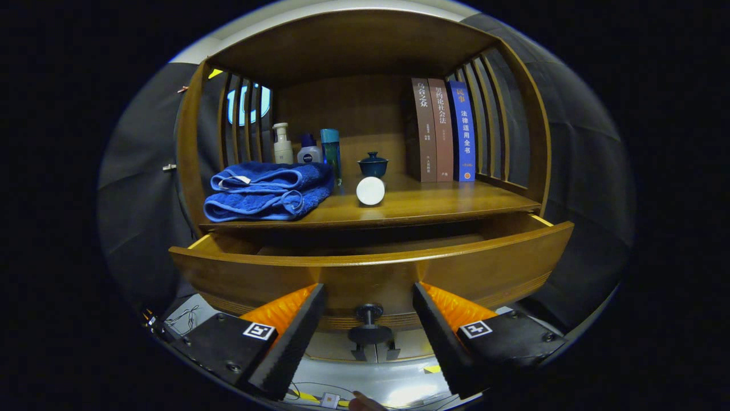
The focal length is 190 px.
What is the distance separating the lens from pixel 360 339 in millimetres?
104

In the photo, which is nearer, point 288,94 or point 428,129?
point 428,129

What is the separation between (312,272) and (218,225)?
0.616ft

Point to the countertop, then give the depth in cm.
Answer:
[433,202], 23.9 cm

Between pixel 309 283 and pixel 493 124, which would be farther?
pixel 493 124

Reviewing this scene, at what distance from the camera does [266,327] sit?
2.51 inches

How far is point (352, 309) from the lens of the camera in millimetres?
146

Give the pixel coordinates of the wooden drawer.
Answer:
(370, 271)

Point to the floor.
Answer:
[365,382]

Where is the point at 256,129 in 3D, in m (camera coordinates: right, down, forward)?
(-0.282, -0.239, 0.359)

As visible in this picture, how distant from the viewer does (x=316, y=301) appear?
0.11 metres

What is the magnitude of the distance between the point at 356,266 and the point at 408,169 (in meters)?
0.43

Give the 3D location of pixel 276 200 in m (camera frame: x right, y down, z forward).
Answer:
(-0.112, -0.018, 0.207)

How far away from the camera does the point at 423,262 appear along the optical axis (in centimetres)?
12.9

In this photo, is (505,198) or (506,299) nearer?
(506,299)

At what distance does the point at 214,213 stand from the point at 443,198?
339 millimetres

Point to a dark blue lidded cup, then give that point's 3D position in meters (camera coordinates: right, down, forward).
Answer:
(373, 164), at (0.009, -0.121, 0.395)

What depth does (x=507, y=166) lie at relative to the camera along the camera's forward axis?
0.870 feet

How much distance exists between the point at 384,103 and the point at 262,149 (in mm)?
363

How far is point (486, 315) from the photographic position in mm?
76

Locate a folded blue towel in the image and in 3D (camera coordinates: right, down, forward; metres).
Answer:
[269,186], at (-0.129, -0.039, 0.216)

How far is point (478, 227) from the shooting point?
1.128 ft
